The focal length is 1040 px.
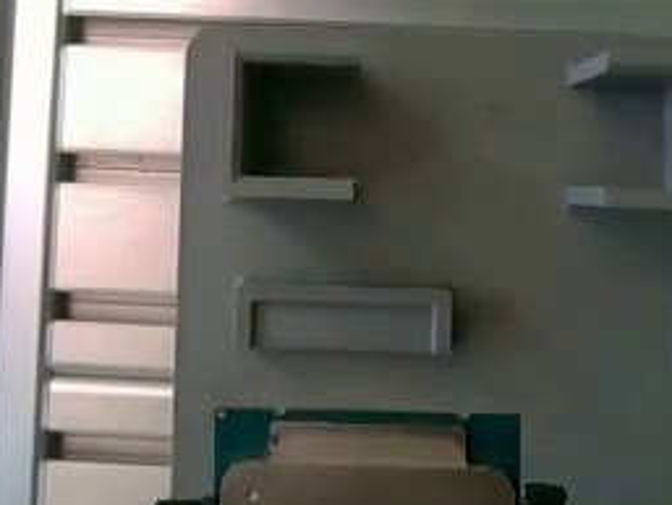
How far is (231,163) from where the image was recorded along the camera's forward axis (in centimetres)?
25.0

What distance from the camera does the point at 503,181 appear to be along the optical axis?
29.2 cm

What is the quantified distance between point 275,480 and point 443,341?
0.136m

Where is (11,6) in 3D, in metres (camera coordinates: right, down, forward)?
(-0.096, -0.073, 0.298)

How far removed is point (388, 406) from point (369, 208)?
56 mm

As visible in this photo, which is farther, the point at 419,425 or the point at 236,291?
the point at 236,291

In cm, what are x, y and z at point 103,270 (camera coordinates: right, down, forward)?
(-6.7, 0.5, 30.0)

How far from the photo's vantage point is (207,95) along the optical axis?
11.41 inches

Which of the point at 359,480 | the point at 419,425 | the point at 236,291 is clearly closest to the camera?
the point at 359,480

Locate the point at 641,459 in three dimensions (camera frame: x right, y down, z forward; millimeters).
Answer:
(85, 57, 299)

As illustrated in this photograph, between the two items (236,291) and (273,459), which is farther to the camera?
(236,291)

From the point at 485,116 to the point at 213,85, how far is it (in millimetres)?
77

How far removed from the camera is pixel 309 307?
0.285 metres

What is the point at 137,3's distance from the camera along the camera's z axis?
294 mm

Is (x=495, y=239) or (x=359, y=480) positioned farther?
(x=495, y=239)

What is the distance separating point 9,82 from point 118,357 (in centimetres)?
8.7

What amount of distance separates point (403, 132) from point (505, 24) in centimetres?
4.4

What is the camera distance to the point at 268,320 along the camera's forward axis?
0.286m

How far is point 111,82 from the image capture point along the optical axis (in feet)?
0.969

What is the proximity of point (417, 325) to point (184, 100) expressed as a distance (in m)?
0.091

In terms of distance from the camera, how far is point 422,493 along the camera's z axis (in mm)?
153

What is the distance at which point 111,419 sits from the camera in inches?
11.93

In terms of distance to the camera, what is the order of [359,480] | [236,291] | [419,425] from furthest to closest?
[236,291] → [419,425] → [359,480]
